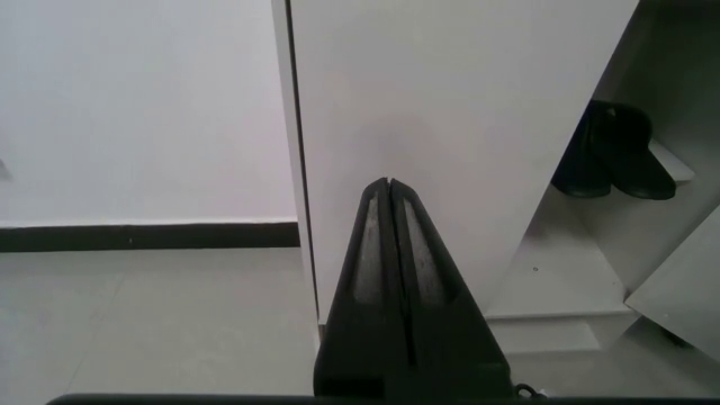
> Please compare the surface at (617, 35) and the surface at (649, 281) and say which is nearer to the camera.
the surface at (617, 35)
> Please compare the surface at (541, 59) and the surface at (181, 342) and say which is nearer to the camera.
the surface at (541, 59)
> Please compare the surface at (158, 375) and the surface at (557, 71) and say which is nearer to the camera.
the surface at (557, 71)
> How far does the surface at (524, 332) lie from the point of view of this shot?
61.8 cm.
> Could you tell me how far apart the surface at (617, 35) and the surface at (541, 59) really are?
Roughly 5.0 cm.
